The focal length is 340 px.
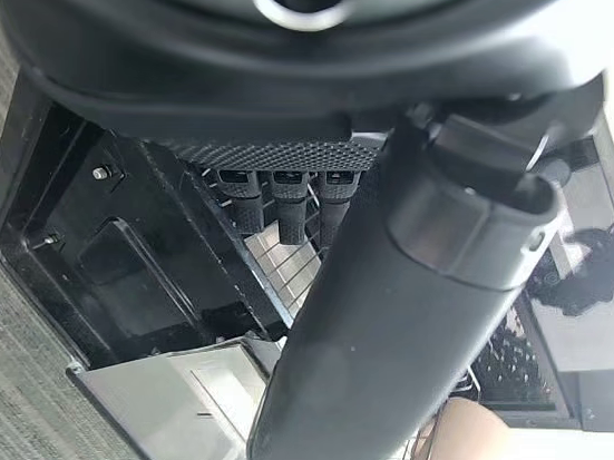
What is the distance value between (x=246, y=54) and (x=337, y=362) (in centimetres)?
6.1

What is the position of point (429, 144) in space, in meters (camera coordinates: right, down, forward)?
(0.020, -0.014, 0.054)

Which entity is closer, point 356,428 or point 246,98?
point 246,98

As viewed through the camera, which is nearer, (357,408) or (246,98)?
(246,98)

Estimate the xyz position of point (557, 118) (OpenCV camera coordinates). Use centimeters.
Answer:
(3.9, -1.7, 5.2)

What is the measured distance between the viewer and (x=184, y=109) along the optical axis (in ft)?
0.192

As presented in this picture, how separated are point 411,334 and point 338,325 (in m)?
0.015

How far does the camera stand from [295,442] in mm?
83

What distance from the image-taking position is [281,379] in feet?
0.272

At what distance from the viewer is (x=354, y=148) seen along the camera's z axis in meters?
0.088

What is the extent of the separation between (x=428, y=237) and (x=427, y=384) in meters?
0.035

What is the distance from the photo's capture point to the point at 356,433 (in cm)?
7.9

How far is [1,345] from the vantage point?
63.5 centimetres

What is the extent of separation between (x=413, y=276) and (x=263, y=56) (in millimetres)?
44

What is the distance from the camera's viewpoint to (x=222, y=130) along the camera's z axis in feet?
0.206

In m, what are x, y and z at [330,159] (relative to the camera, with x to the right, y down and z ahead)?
(0.007, -0.020, 0.095)

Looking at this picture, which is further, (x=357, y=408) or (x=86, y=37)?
(x=357, y=408)

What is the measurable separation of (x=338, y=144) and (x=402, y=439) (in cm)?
7.4

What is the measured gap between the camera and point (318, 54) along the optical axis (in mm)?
48

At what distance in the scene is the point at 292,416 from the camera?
0.081 metres
